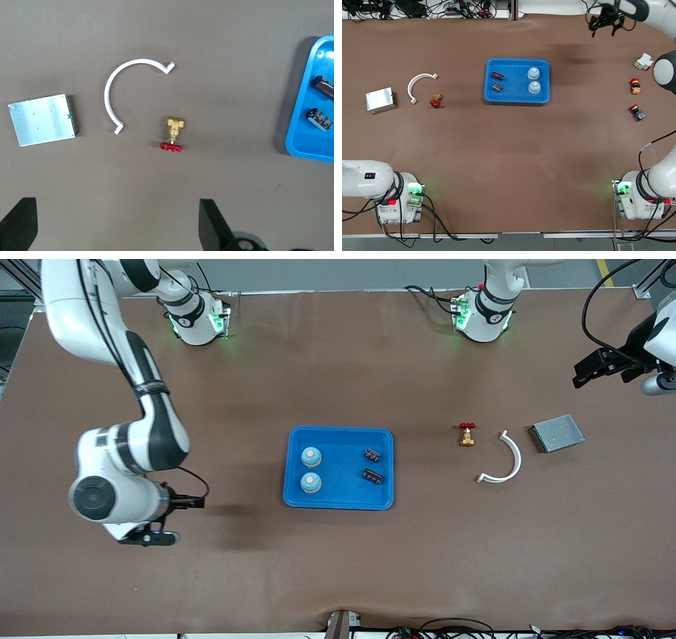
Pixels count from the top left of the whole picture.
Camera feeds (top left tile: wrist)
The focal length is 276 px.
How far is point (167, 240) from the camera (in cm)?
68.9
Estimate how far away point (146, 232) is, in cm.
68.6
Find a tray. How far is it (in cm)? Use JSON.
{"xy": [332, 99], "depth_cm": 57.7}
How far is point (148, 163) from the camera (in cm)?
64.8
